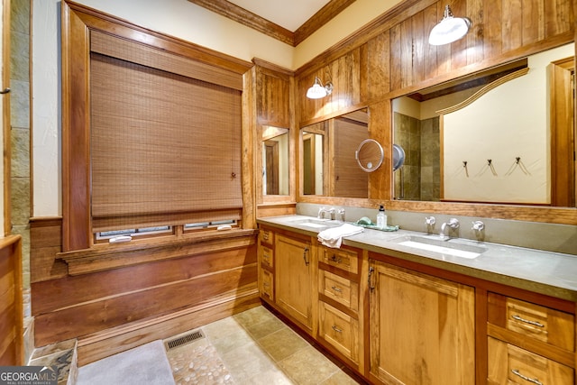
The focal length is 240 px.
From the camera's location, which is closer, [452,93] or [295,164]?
[452,93]

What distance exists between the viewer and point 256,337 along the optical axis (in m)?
2.05

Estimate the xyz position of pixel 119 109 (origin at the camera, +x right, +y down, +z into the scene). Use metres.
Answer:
(-1.30, -0.64, 1.84)

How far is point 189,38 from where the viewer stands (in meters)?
2.17

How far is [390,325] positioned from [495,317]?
0.51 m

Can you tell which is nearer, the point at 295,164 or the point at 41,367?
the point at 41,367

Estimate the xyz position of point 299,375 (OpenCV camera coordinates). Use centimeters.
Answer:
(8, 126, 163)

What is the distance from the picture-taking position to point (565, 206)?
1225mm

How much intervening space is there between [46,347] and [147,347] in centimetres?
62

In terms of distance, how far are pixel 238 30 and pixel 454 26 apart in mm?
1941

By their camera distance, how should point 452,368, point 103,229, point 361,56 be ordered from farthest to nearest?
point 361,56
point 103,229
point 452,368

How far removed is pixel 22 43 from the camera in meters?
1.56

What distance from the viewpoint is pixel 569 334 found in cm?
80

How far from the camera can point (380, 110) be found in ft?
6.61

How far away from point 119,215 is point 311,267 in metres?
1.55

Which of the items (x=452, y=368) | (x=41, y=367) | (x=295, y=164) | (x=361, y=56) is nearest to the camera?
(x=452, y=368)

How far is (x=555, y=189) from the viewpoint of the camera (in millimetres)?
1259

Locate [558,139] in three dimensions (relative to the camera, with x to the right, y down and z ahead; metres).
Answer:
(1.42, -0.28, 1.25)

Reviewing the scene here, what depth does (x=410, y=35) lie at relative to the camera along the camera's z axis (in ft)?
5.90

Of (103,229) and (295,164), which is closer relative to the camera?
(103,229)

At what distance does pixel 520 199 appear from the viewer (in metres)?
1.36

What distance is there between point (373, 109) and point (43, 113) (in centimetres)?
244

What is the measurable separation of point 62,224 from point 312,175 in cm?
220
